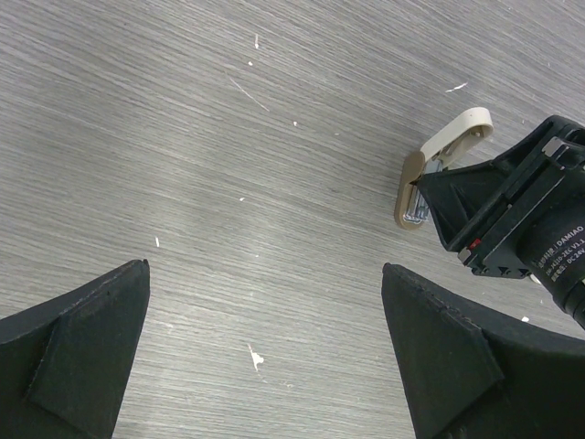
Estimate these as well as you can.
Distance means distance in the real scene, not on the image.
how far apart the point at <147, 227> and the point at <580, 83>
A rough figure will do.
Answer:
~0.44 m
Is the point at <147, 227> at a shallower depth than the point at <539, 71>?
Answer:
Yes.
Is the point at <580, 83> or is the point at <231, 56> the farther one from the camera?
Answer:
The point at <580, 83> is deeper.
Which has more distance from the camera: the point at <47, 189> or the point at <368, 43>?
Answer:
The point at <368, 43>, it's more distant.
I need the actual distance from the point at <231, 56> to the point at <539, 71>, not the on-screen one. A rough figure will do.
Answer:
Roughly 0.30 m.
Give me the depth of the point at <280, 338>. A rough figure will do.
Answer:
0.32 m or so.
